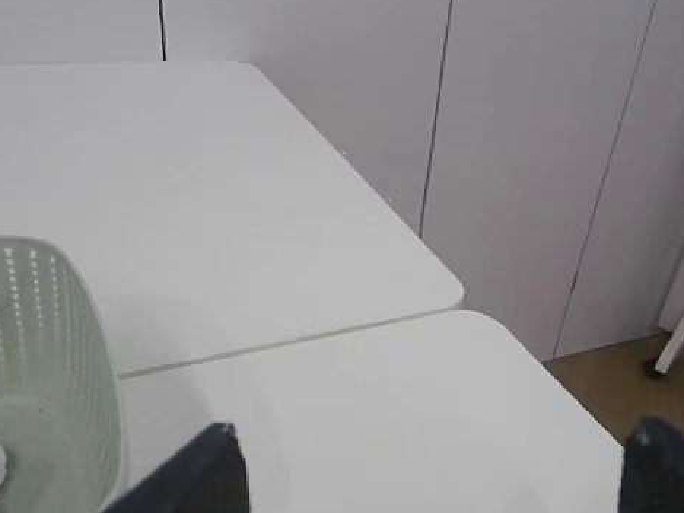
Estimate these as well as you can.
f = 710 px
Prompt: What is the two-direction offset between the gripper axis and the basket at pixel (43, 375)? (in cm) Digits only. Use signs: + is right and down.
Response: -20.7, 13.1

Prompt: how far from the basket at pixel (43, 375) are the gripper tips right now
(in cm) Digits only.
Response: 34.5

